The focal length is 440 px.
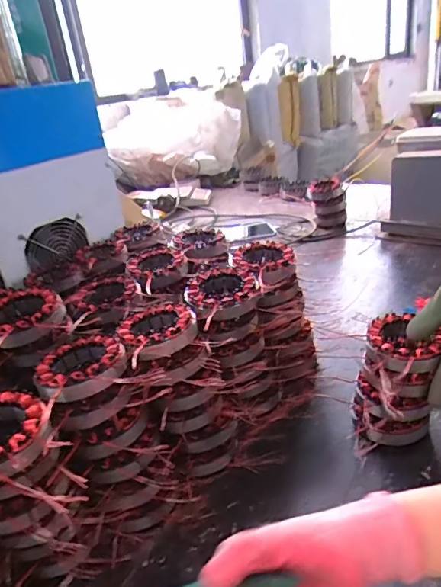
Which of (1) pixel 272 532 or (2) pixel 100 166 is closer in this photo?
(1) pixel 272 532

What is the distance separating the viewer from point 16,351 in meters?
0.483

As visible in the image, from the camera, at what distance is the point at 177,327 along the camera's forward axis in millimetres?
467

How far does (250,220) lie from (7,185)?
2.668ft

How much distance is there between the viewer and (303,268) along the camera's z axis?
37.11 inches

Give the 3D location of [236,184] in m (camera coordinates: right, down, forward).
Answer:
(0.065, -0.437, 1.769)

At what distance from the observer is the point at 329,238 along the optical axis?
3.708 feet

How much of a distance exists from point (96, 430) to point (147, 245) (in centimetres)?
38.3

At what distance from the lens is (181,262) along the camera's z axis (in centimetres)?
64.2

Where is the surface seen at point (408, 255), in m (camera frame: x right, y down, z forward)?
(0.405, -0.081, 0.954)

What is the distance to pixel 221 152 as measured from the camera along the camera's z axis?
1.945 m

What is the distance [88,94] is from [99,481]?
0.575 metres

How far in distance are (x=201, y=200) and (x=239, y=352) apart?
3.690 ft

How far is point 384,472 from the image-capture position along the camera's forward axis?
48.3cm

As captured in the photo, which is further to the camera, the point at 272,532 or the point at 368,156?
the point at 368,156

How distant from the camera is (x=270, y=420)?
0.585 m

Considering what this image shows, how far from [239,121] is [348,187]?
729 millimetres

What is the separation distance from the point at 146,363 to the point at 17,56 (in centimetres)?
52.1

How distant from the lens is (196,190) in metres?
1.592

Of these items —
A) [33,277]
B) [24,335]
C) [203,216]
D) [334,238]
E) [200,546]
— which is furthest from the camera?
[203,216]

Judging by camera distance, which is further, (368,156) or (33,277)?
(368,156)

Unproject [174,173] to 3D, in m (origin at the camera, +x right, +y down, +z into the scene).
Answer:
(-0.183, -0.476, 1.757)

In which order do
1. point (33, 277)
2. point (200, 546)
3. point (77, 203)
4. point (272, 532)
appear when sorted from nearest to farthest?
point (272, 532) → point (200, 546) → point (33, 277) → point (77, 203)
